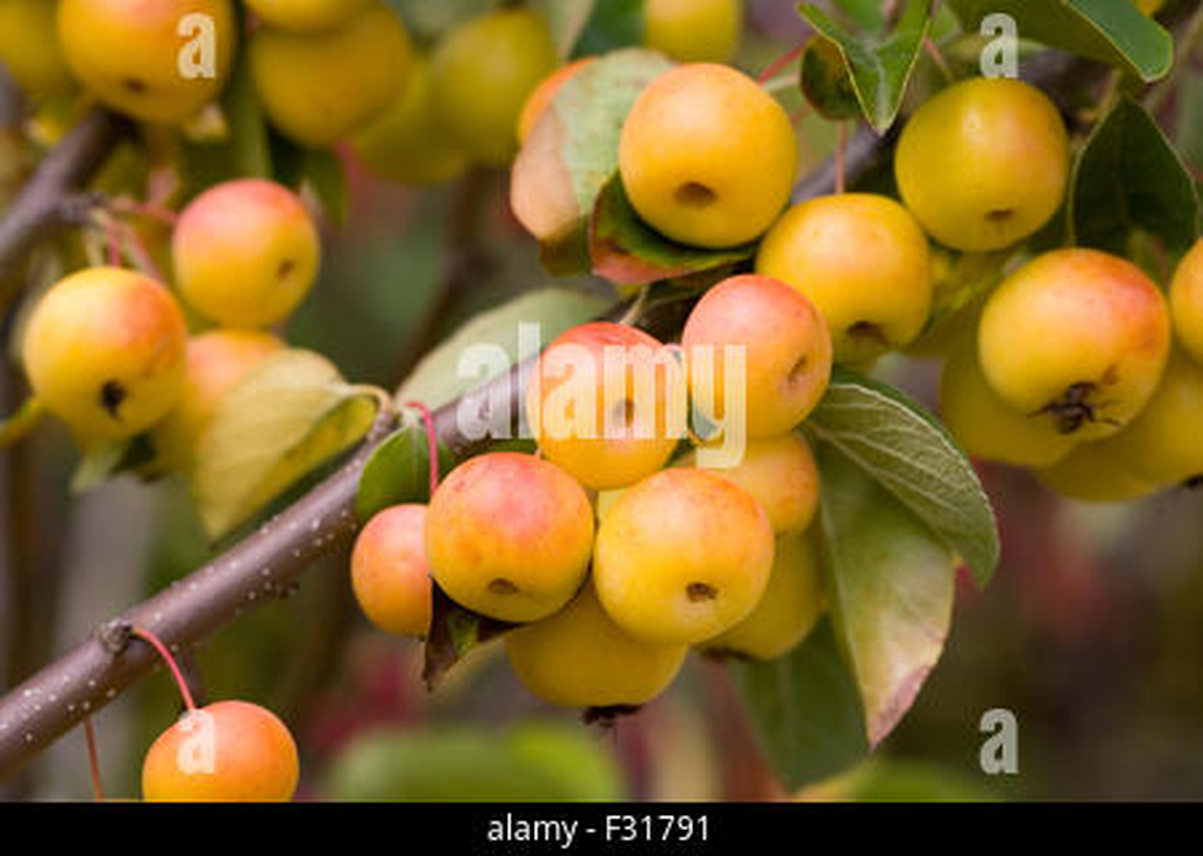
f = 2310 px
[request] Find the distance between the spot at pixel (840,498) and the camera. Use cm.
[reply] 37 cm
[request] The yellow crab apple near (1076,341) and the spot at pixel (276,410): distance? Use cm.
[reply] 14 cm
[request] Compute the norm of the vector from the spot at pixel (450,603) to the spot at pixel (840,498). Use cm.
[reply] 7 cm
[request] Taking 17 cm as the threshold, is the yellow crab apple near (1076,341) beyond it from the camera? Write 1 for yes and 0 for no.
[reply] 1
